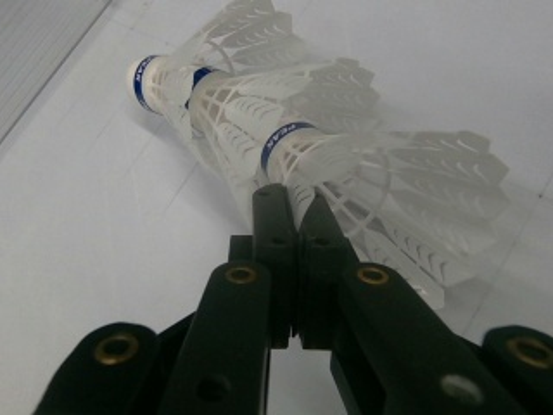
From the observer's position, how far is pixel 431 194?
0.366 ft

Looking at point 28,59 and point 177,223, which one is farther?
point 28,59

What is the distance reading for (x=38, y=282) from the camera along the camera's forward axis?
0.17m

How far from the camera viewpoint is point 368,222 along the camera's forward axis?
0.12 m

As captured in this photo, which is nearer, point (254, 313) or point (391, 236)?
point (254, 313)

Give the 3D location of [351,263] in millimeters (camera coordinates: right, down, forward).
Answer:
(16, 12, 80)

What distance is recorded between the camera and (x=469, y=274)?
10.8 centimetres

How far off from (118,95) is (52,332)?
0.12 m

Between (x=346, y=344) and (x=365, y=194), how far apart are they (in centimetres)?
5.5

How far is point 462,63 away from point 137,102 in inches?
5.89

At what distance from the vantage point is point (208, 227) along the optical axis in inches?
6.15

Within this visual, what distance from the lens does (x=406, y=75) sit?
156mm

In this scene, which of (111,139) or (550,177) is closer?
(550,177)

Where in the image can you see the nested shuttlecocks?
(305, 165)

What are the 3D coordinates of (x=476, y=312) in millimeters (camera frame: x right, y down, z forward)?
(63, 33, 123)

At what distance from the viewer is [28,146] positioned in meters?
0.20

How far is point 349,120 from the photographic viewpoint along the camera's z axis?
14.4cm

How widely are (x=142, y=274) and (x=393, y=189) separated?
10.7 cm
